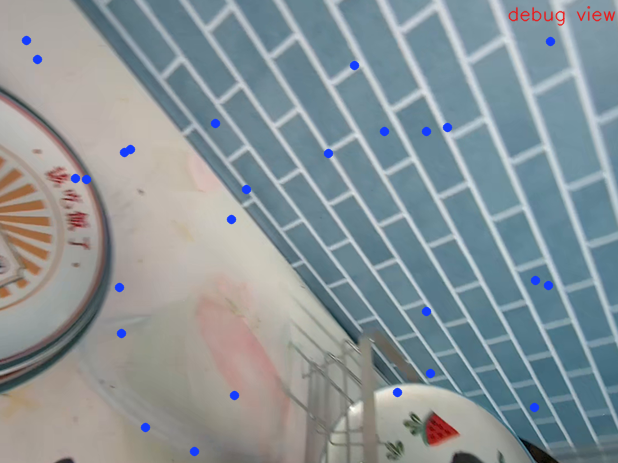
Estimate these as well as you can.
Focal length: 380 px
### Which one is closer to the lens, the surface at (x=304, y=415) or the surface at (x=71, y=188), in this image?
surface at (x=71, y=188)

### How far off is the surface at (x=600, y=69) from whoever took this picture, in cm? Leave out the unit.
42

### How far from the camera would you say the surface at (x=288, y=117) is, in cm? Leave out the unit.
47

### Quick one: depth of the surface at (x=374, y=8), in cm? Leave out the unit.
40

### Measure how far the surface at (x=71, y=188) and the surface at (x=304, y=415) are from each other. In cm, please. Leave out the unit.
35

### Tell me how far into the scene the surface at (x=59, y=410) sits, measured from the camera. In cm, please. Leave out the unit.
22

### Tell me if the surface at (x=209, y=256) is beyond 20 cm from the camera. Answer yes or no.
Yes.

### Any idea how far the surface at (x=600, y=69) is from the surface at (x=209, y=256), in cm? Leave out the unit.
43

